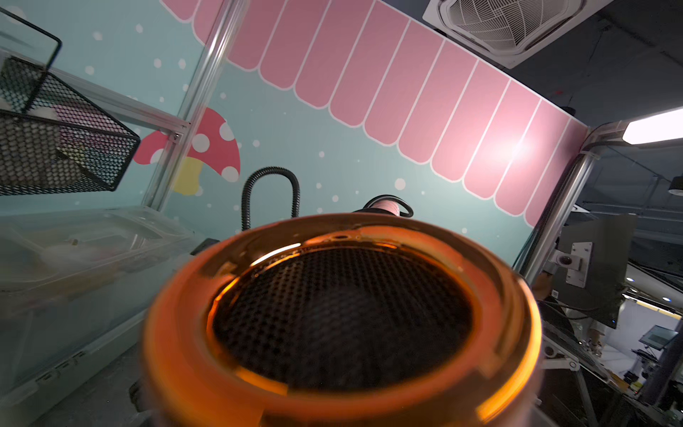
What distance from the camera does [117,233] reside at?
0.448m

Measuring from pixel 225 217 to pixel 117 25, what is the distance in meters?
0.412

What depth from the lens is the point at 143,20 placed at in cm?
44.4

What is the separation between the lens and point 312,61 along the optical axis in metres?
0.632

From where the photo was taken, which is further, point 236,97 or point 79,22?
point 236,97

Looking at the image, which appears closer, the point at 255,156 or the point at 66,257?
the point at 66,257

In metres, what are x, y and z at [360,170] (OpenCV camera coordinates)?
(0.043, -0.095, 0.657)

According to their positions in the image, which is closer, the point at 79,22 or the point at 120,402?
the point at 79,22

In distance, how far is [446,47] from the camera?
2.079 feet

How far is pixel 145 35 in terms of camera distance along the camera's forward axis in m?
0.457

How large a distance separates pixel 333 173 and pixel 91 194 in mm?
519

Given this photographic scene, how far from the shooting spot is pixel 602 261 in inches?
22.14

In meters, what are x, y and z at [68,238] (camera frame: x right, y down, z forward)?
(-0.440, 0.047, 0.379)

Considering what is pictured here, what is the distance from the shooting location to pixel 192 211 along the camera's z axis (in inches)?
25.92

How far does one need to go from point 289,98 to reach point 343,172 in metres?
0.236

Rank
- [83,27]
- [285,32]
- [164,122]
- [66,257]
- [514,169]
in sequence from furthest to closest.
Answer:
1. [514,169]
2. [285,32]
3. [164,122]
4. [83,27]
5. [66,257]

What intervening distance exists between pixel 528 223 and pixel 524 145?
20.9 cm

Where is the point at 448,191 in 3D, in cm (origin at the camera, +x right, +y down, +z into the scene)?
(29.0, -4.1, 66.6)

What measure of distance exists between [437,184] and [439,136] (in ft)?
0.401

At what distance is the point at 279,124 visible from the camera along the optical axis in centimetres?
64.4

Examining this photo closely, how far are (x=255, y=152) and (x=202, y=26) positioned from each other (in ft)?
0.964

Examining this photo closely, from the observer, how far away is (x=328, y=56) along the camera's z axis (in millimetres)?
632

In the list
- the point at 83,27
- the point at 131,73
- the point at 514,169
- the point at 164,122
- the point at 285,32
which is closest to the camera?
the point at 83,27
